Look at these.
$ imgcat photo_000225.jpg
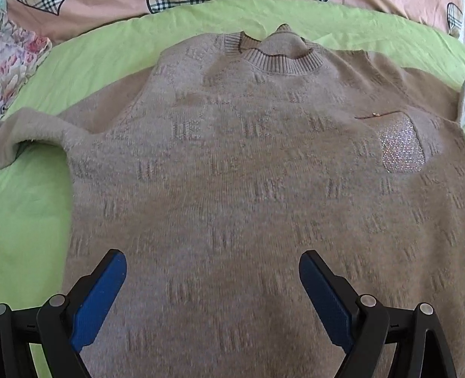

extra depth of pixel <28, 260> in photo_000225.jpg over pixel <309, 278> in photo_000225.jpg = 5.6 cm
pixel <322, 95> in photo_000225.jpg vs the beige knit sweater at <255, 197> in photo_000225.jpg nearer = the beige knit sweater at <255, 197> in photo_000225.jpg
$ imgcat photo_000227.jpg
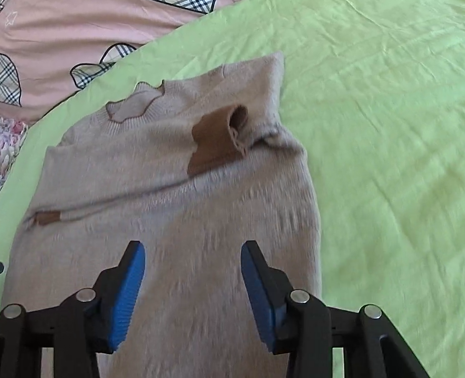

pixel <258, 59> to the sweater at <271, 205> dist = 21.9 cm
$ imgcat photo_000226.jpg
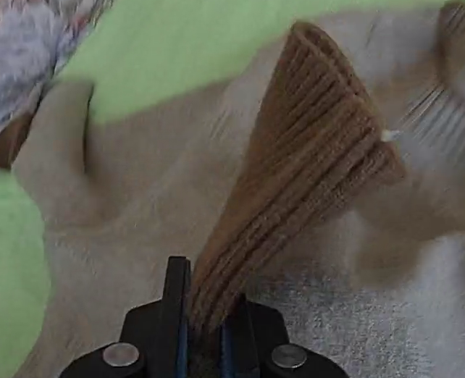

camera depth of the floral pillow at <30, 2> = 50.6 cm
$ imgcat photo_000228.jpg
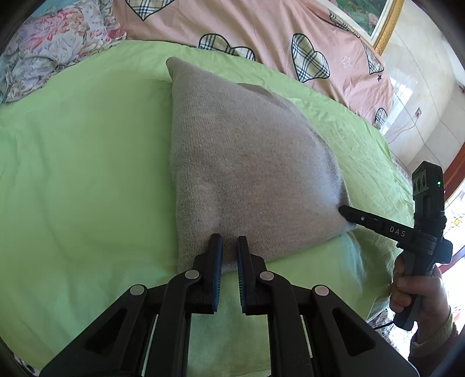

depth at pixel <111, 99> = 19.5 cm
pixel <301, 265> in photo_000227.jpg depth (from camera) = 15.2 cm
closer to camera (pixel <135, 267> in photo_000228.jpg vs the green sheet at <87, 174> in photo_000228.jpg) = pixel <135, 267> in photo_000228.jpg
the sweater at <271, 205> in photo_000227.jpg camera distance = 19.0 cm
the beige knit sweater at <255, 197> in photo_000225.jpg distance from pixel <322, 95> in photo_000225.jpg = 17.9 cm
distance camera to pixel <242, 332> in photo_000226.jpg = 9.3 cm
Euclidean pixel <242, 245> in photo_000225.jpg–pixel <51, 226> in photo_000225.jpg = 18.5 cm
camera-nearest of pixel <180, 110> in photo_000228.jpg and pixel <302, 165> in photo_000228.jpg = pixel <180, 110> in photo_000228.jpg
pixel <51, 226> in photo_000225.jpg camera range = 17.8 cm
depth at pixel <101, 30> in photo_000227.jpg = 45.1 cm
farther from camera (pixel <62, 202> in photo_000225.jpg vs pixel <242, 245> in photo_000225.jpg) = pixel <62, 202> in photo_000225.jpg
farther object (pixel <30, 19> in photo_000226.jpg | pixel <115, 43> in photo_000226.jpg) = pixel <30, 19> in photo_000226.jpg
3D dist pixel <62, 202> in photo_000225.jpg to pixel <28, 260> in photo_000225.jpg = 7.4 cm
